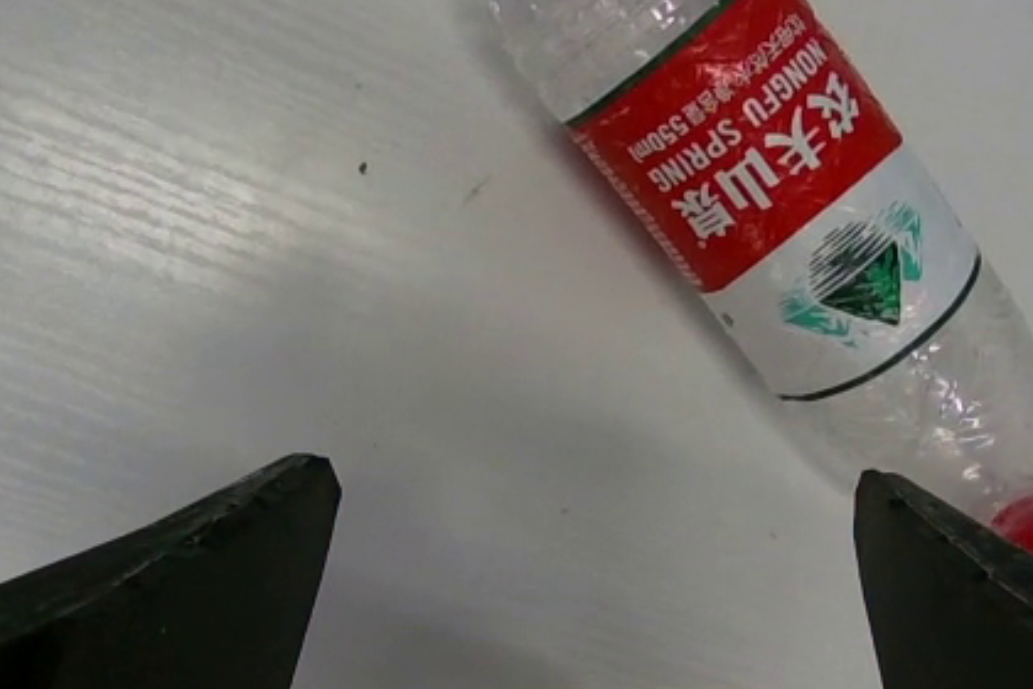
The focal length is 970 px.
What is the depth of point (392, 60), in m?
0.234
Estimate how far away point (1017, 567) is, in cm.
10.1
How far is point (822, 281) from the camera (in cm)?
21.6
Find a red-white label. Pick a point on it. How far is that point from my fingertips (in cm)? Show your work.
Where the fingertips would meet: pixel (587, 486), depth ≈ 14.9 cm
Red-white label: pixel (729, 146), depth ≈ 20.4 cm
Forward = object depth - fingertip depth = 20.4 - 14.9 = 5.5 cm
Right of the fingertips ≈ 2.8 cm
Down from the fingertips ≈ -6.6 cm
Straight-line distance = sqrt(forward^2 + right^2 + down^2) = sqrt(5.5^2 + 2.8^2 + (-6.6)^2) = 9.0 cm
